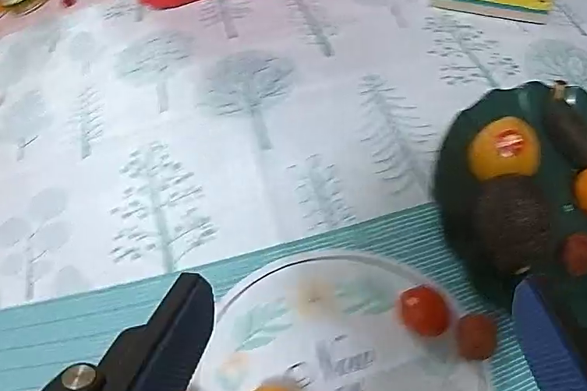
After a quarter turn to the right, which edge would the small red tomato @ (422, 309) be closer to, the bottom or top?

bottom

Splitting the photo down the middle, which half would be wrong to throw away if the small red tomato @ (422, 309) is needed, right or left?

right

